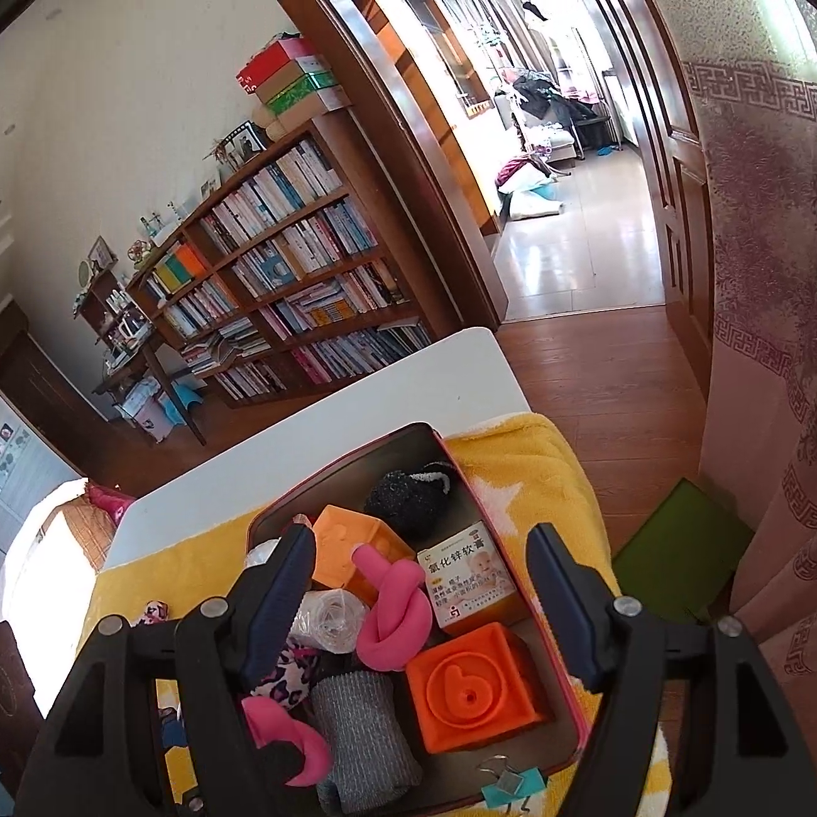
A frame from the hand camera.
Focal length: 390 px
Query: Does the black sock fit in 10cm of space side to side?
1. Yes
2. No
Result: 1.
